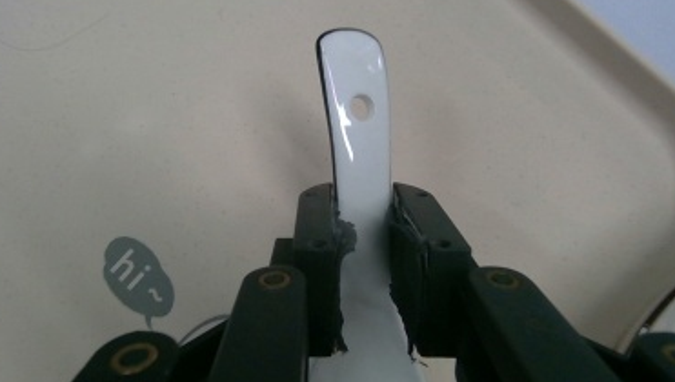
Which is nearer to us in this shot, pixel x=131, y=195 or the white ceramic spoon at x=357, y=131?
white ceramic spoon at x=357, y=131
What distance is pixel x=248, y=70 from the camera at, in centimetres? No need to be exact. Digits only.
15
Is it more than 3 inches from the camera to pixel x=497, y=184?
yes
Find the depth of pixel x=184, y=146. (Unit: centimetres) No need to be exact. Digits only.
14
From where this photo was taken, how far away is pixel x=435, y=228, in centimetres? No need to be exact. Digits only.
8
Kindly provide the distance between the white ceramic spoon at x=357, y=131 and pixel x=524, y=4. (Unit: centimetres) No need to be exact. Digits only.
11
